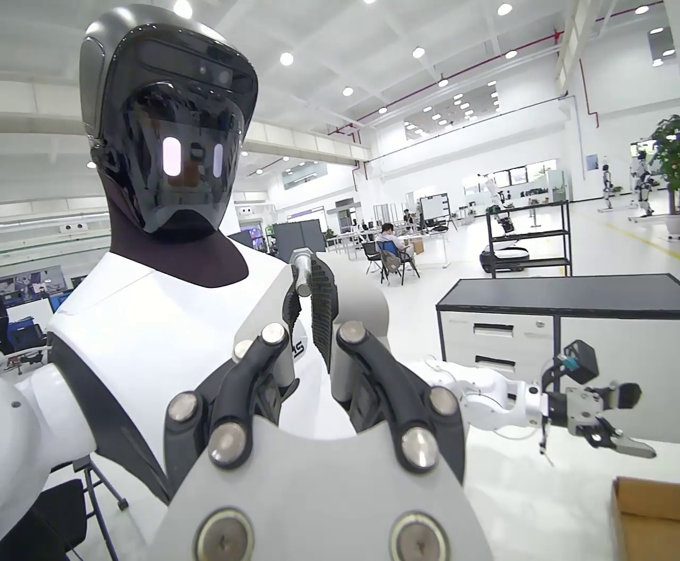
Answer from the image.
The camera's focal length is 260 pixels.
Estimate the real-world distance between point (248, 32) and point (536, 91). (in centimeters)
544.0 cm
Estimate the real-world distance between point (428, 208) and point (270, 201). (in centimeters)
373.6 cm
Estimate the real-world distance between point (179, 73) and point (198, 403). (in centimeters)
27.5 cm
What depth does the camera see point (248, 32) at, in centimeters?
337.2 cm
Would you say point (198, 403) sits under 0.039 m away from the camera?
no
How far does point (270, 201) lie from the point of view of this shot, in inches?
250.7 in
